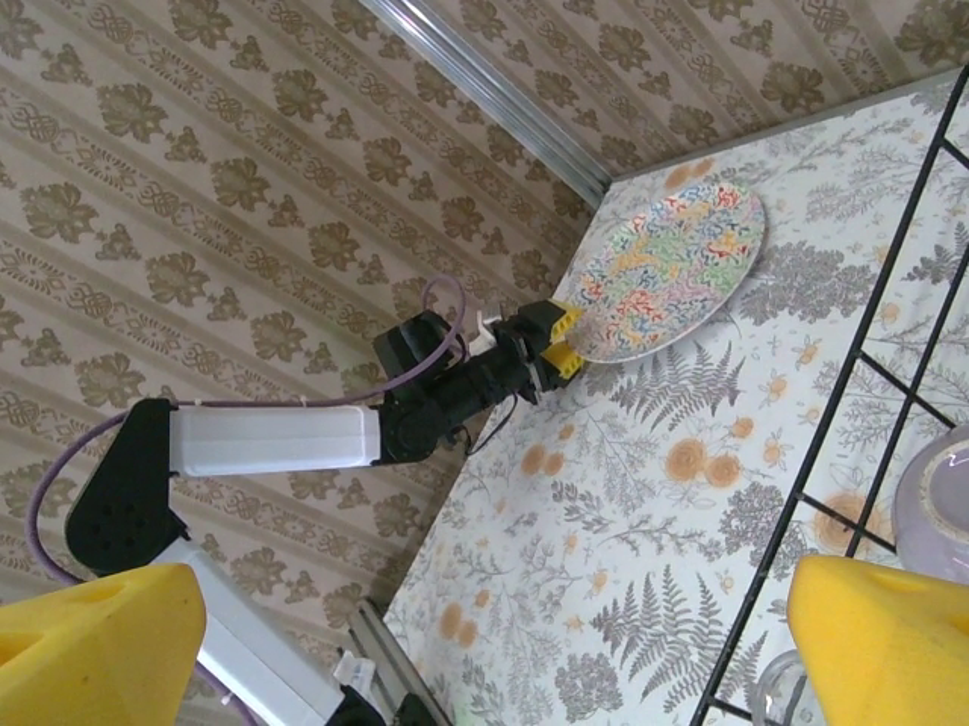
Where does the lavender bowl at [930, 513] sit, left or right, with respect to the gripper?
Right
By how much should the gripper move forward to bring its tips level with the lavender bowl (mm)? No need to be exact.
~143 mm
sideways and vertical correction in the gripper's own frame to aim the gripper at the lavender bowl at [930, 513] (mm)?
203 mm to the right and 105 mm down
